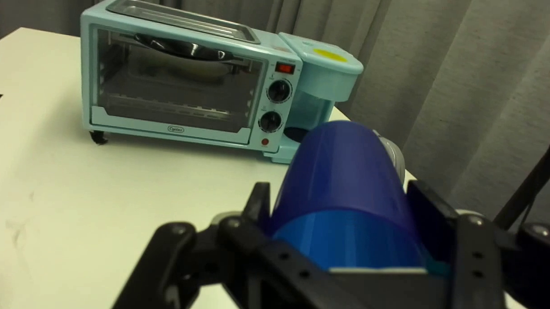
The distance between the camera and pixel (94, 247) comes out to 343mm.
The distance between the camera and pixel (42, 236) comes out to 341mm.
The distance between the camera and pixel (11, 236) comes out to 332mm.
The distance between the camera and pixel (161, 290) comes out to 86mm.
The distance between the camera and pixel (165, 253) comes out to 100mm.
